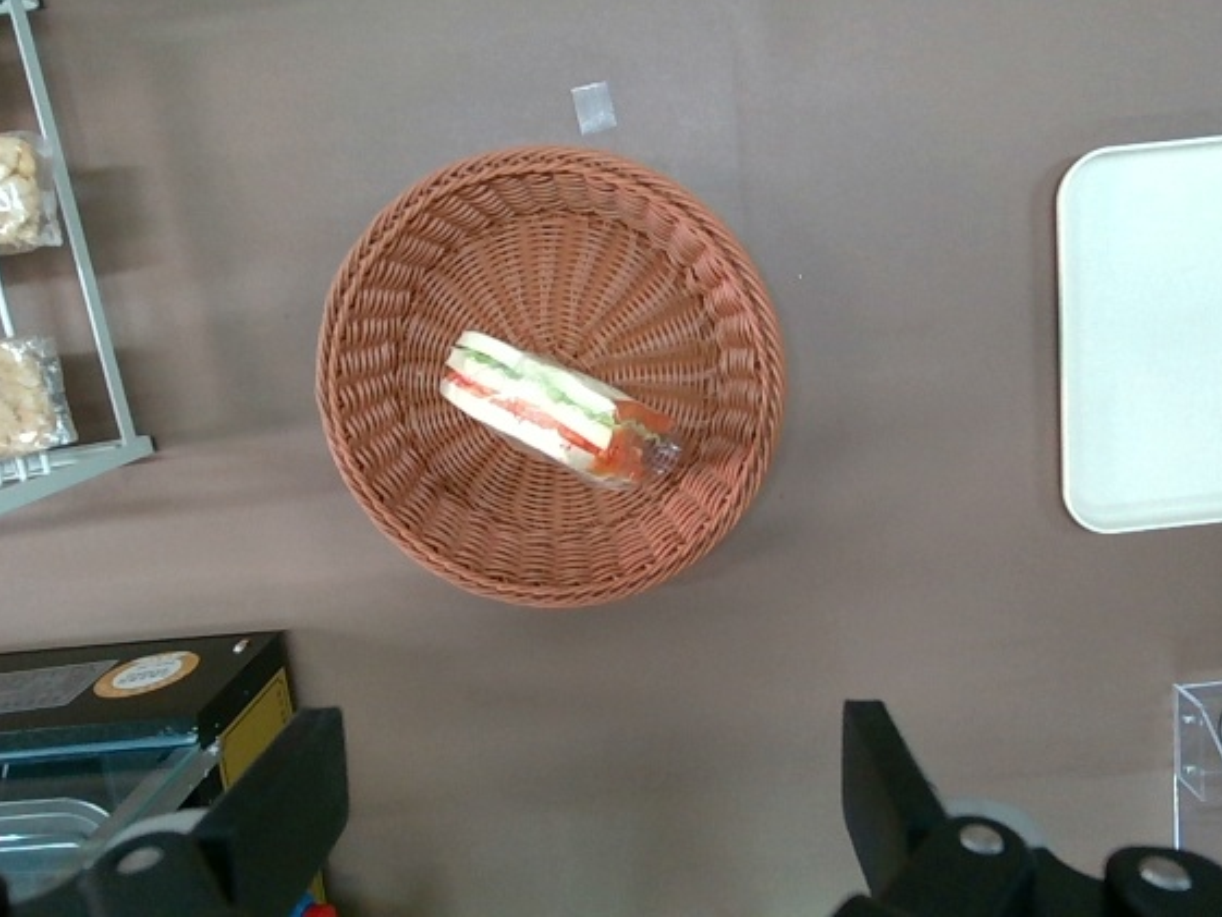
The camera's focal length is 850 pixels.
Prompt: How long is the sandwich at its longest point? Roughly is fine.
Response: 16 cm.

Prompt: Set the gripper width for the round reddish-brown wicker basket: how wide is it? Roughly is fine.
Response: 30 cm.

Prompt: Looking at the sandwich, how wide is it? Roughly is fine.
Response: 5 cm.

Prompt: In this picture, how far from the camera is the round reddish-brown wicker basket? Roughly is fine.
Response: 56 cm.

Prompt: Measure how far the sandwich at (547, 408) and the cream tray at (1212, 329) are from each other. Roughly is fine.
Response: 45 cm.

